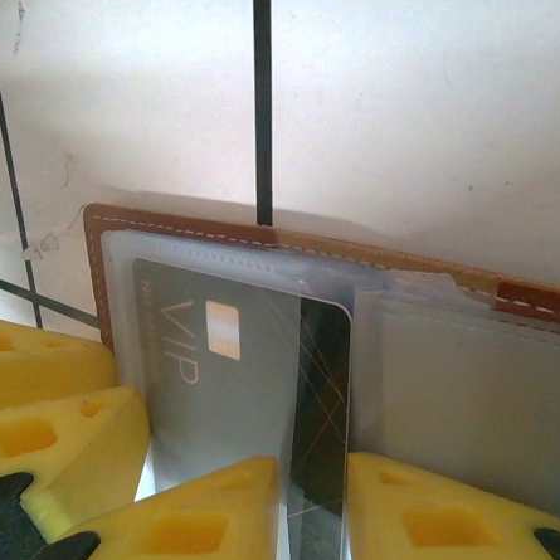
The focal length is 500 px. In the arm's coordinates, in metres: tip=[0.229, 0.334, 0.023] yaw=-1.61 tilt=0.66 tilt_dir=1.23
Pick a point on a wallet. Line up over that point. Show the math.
Wallet: at (551, 398)
Spot straight below the gripper: (322, 471)
Error right in the picture ≈ 0.037 m
Error up in the picture ≈ 0.023 m
Picture right, in the arm's axes = (cos(yaw), sin(yaw)) = (cos(-1.61), sin(-1.61)) = (-0.039, -0.999)
Picture up, in the arm's axes = (-sin(yaw), cos(yaw)) = (0.999, -0.039)
Move = error right × picture right + error up × picture up = 0.037 × (-0.039, -0.999) + 0.023 × (0.999, -0.039) = (0.022, -0.038) m
Goal = tip + move = (0.229, 0.334) + (0.022, -0.038) = (0.251, 0.296) m
Length of the move = √(0.022² + (-0.038)²) = 0.044 m
Lined up to begin with (within 0.02 m)? 0.044 ≥ 0.02, so no
